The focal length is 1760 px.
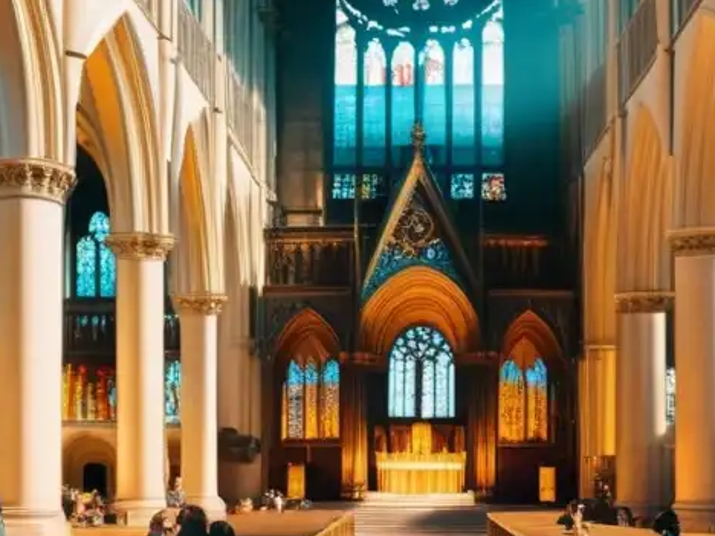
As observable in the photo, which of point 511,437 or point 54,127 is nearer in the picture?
point 54,127

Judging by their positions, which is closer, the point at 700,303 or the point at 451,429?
the point at 700,303

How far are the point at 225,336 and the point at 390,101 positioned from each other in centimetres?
1000

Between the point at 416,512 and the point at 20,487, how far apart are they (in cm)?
2064

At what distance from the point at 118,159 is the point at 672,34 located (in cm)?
932

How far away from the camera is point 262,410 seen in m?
44.1

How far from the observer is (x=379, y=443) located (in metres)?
46.1

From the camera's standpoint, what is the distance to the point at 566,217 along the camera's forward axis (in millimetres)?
46492

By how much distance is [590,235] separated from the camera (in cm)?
4133

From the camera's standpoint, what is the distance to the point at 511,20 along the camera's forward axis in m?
48.2

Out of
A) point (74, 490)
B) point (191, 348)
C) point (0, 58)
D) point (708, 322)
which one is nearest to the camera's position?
point (0, 58)

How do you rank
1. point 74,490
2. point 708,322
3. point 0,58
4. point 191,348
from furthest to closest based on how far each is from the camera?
point 74,490
point 191,348
point 708,322
point 0,58

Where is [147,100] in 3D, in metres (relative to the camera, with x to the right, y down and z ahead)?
(-3.43, -2.74, 28.79)

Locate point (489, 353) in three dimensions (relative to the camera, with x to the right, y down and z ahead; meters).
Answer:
(3.35, 2.16, 44.79)

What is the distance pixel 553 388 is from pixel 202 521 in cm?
3195

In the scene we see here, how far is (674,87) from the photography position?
28.6 m

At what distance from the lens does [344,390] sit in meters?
44.9

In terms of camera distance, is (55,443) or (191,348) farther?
(191,348)

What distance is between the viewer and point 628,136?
34.3 m

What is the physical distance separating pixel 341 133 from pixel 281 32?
126 inches

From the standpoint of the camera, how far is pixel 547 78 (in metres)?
47.7

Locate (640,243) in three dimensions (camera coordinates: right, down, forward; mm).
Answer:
(5329, -457, 33019)

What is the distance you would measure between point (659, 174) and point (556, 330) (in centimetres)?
1258
